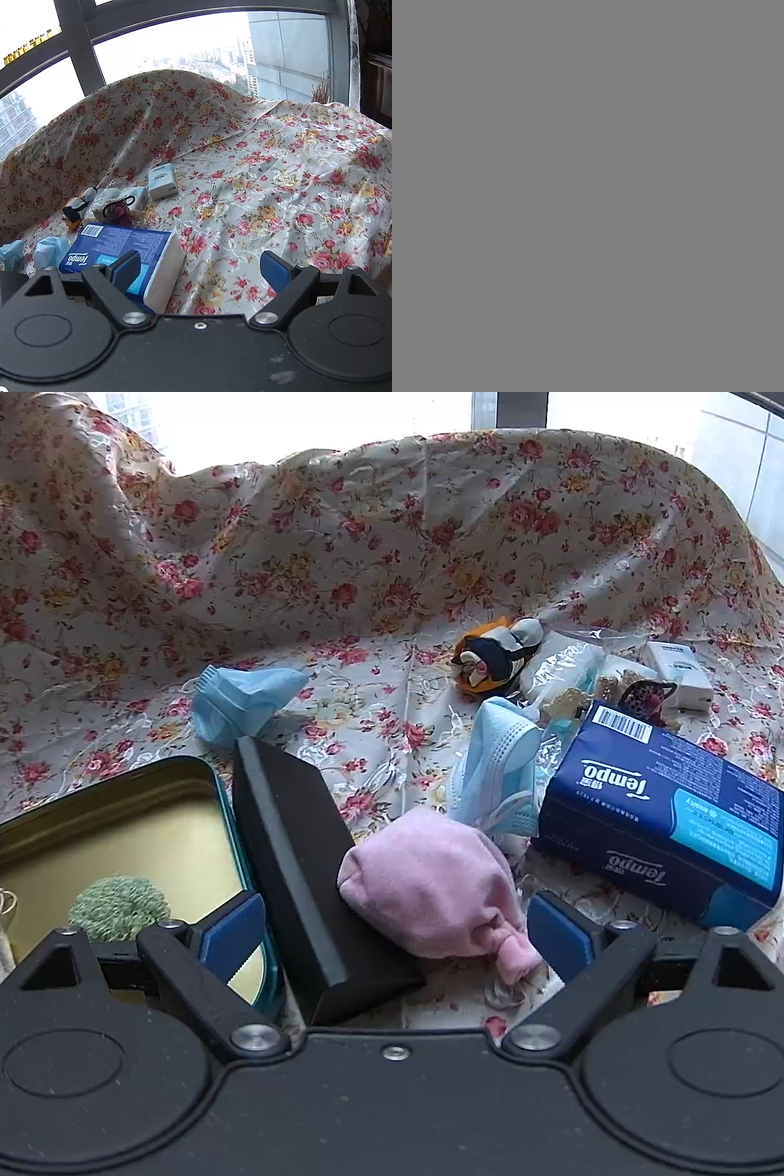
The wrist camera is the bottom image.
So how far away from us is the black box at column 307, row 876 in this picture, in cm? Number only. Answer: 21.5
So how far away from us is the spot at pixel column 247, row 565 in this picture, in cm? Number only. Answer: 41.1
So how far away from us is the spot at pixel column 394, row 794 in this picture, in cm? Number only. Answer: 31.5
So how far away from us is the spot at pixel column 591, row 1021 in this picture, in cm? Number only. Answer: 6.1
So how far away from us is the spot at pixel column 74, row 572 in this picture, in cm? Number only. Answer: 35.5
